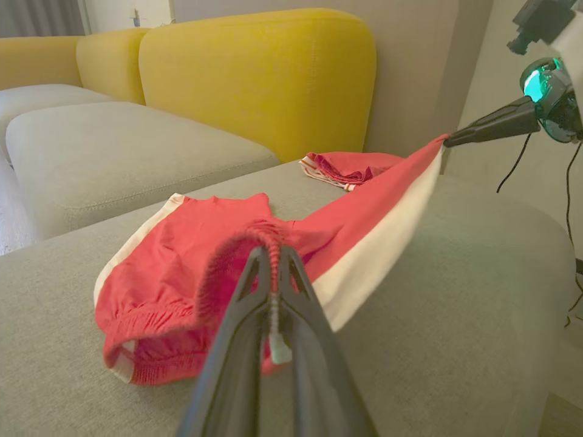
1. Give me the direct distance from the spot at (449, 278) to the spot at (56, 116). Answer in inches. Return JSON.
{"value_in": 51.4}
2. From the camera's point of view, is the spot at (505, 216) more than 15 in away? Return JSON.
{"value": true}
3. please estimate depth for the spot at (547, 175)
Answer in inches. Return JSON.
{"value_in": 35.3}
